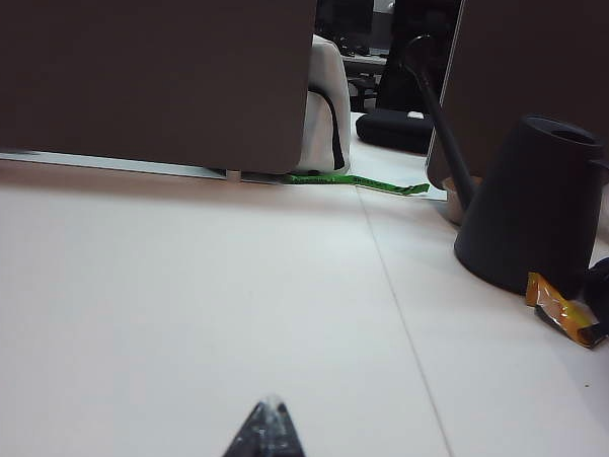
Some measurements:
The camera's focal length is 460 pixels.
depth of the dark watering can
Report lengths in millimeters. Use a full sentence.
The dark watering can sits 475 mm from the camera.
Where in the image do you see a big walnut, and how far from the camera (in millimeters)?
I don't see any big walnut in this image.
Give the pixel coordinates of an orange wrapper.
(561, 309)
